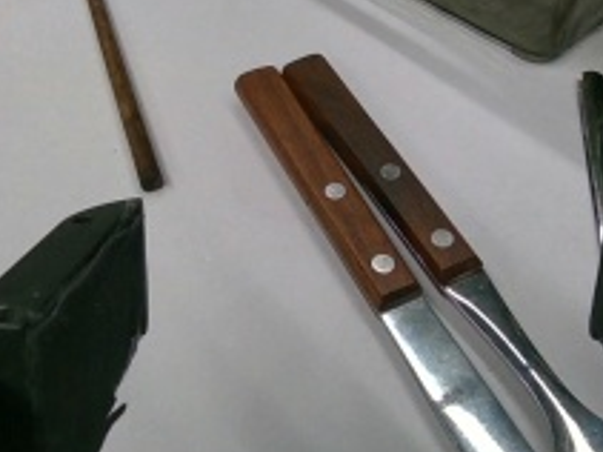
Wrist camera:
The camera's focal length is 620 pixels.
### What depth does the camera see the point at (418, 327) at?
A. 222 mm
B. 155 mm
B

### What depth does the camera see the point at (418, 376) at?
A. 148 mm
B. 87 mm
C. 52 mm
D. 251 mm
A

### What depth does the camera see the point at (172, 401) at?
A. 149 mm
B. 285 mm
A

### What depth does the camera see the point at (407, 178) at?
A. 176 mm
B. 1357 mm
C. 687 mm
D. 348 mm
A

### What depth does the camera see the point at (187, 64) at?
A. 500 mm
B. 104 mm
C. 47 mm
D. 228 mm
D

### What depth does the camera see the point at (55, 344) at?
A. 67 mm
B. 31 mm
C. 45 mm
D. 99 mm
A

